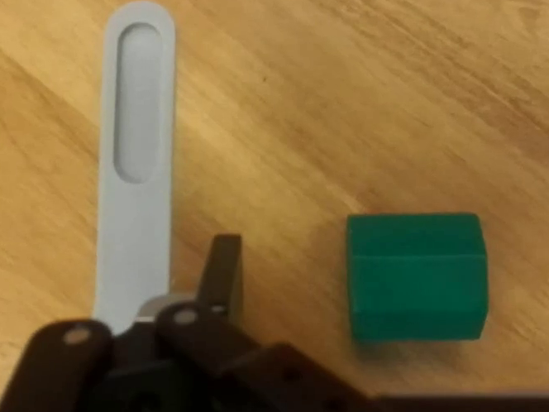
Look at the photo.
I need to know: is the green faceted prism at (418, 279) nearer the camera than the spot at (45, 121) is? Yep
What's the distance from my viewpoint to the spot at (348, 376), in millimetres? Roughly 208 millimetres
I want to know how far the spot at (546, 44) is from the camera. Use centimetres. Roughly 19.8 centimetres
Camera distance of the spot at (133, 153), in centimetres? Roughly 15.6 centimetres
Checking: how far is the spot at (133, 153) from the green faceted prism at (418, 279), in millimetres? Roughly 84 millimetres
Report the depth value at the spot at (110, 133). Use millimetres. Roughly 154 millimetres
